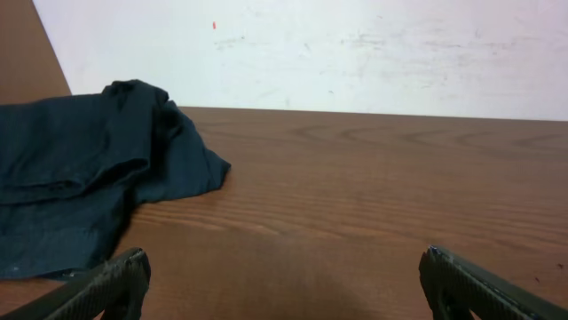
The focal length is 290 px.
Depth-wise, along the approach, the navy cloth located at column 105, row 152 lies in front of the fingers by 22.6 cm.
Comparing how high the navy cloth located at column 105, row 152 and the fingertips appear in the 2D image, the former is higher.
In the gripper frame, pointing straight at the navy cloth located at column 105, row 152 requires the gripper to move down.
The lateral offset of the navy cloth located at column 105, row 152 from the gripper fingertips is 20.7 cm to the left.
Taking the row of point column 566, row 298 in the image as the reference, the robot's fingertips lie above it.
